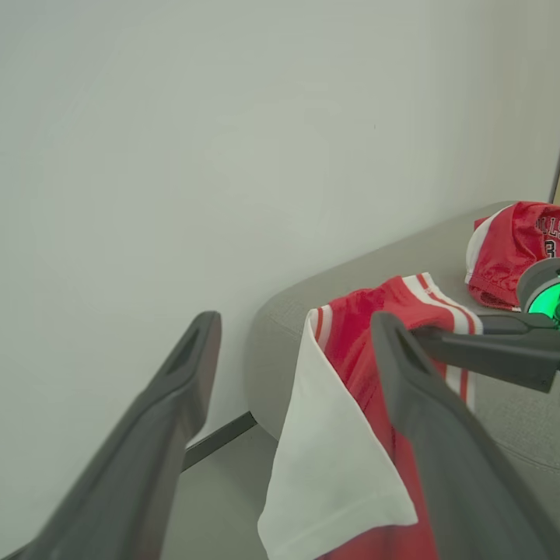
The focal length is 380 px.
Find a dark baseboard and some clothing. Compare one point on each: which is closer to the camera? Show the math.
Dark baseboard: at (239, 422), depth ≈ 75.8 cm
Clothing: at (523, 236), depth ≈ 47.9 cm
Compare the depths: 47.9 < 75.8
Closer: clothing
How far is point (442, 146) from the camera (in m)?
0.917
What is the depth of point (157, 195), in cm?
50.8
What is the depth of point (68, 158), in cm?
42.7
